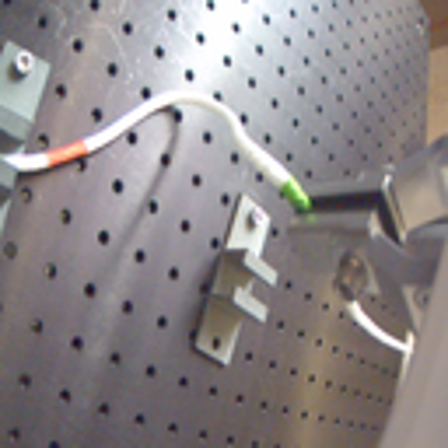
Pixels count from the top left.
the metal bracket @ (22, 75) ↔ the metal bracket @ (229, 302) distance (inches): 6.4
